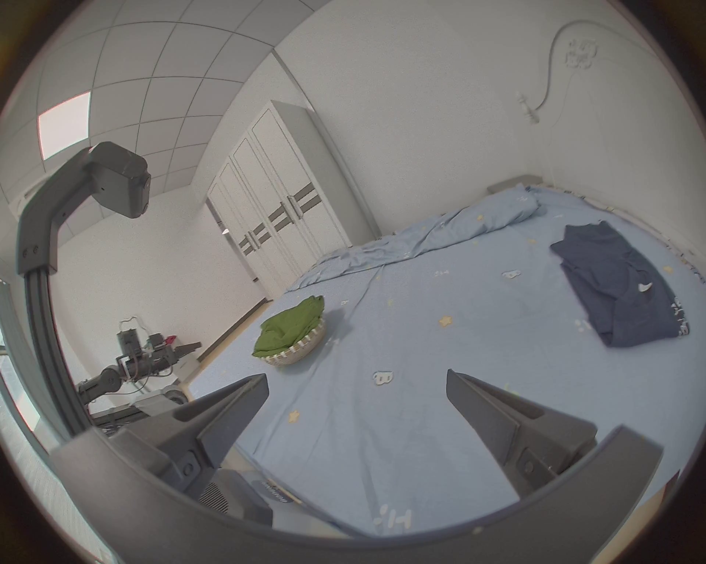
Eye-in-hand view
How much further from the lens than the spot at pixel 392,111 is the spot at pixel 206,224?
Subtracting the depth of the spot at pixel 392,111 from that of the spot at pixel 206,224 gives 1.81 m.

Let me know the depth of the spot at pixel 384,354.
From the viewpoint of this photo, the spot at pixel 384,354 is 0.43 m away.

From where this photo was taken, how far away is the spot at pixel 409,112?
The z-distance from the camera to the spot at pixel 409,112 is 1.26 m.

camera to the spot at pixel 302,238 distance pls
From the viewpoint of this photo, the spot at pixel 302,238 is 1.82 m away.

